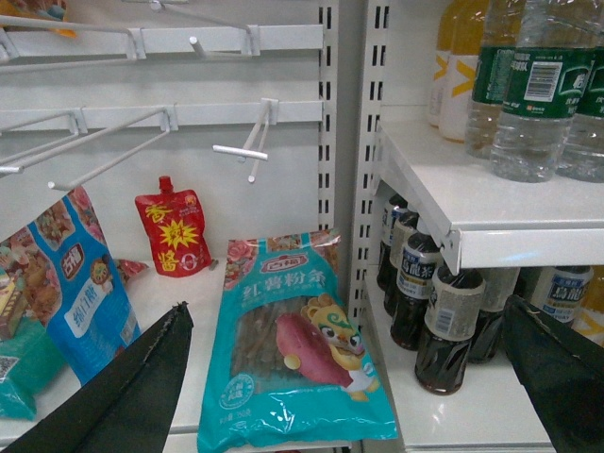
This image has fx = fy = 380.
Query: Which is farther from the spot the photo was taken from, the spot at pixel <589, 230> or the spot at pixel <23, 47>?
Result: The spot at pixel <23, 47>
Query: Going by depth from the camera, is the spot at pixel <171, 205> the nearer one relative to the spot at pixel <103, 329>? Write 1 for yes and 0 for no.
Result: 0
Query: Find the distance between the spot at pixel <199, 263> and the spot at pixel <589, 230>. [millimeters]
Result: 549 millimetres
Query: Estimate depth: the spot at pixel <316, 356>. [millimeters]
Result: 435 millimetres
Query: Give the depth of the spot at pixel <546, 245> relative to the camera. [millimeters]
Result: 293 millimetres
